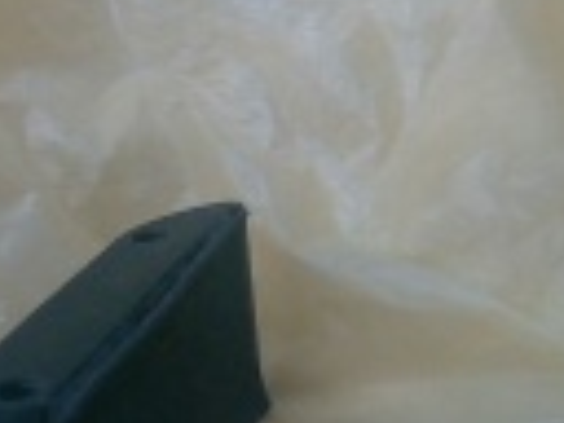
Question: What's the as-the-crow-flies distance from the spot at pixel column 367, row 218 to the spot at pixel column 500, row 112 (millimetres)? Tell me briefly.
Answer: Approximately 19 millimeters.

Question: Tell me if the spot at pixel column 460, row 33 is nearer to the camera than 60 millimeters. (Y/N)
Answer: N

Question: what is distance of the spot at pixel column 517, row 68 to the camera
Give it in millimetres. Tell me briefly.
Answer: I'd estimate 111 millimeters.

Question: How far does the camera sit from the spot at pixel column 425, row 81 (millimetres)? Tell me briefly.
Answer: It's 117 millimeters away.

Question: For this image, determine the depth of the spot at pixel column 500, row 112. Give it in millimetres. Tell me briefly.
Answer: Close to 107 millimeters.

